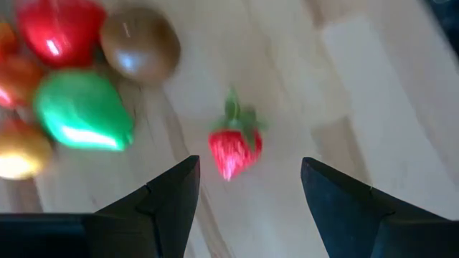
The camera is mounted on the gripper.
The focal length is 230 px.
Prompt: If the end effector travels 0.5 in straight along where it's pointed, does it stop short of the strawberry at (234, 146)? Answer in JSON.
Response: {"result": true}

